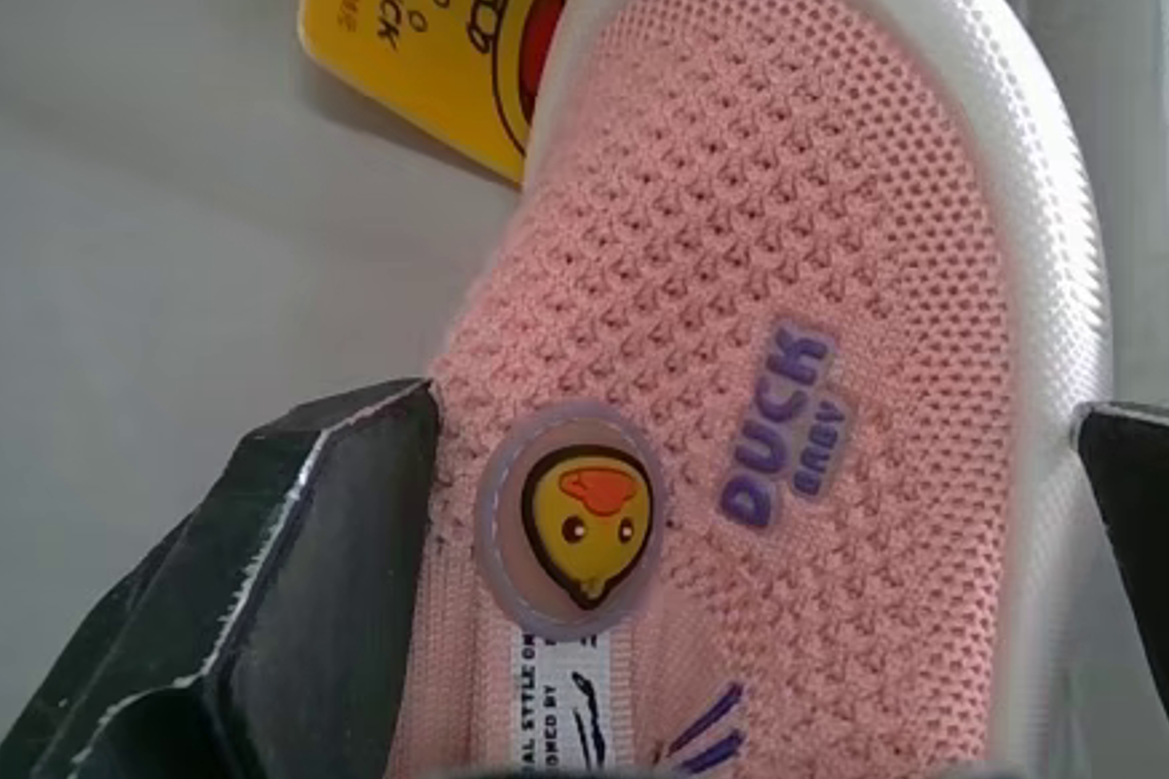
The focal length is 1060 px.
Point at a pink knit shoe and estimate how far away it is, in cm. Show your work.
Location: (763, 376)
Opposite edges: (455, 330), (1076, 404)
Apparent span = √((1076 - 455)² + (404 - 330)²) = 625 px
Physical span ≈ 6.3 cm
Distance from the camera = focal length × physical span / apparent span = 1060 × 6.3 / 625 = 10.7 cm
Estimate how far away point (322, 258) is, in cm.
12.7
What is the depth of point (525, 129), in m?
0.145
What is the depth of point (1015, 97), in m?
0.100
